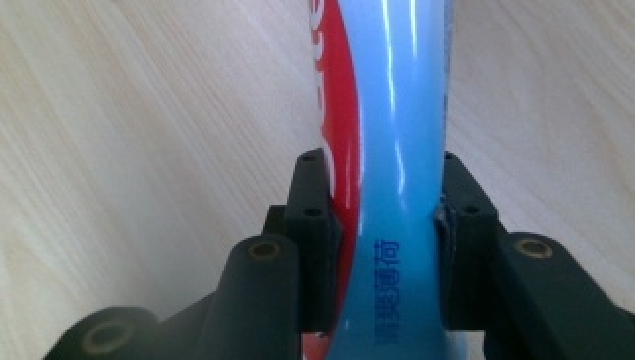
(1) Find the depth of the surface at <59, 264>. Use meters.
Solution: 0.153 meters.
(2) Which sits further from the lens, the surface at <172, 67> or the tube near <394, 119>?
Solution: The surface at <172, 67>.
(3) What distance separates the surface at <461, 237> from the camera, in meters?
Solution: 0.075 meters.
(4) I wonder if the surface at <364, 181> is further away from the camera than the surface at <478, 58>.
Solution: No.
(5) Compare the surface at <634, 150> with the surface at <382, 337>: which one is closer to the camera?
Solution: The surface at <382, 337>.
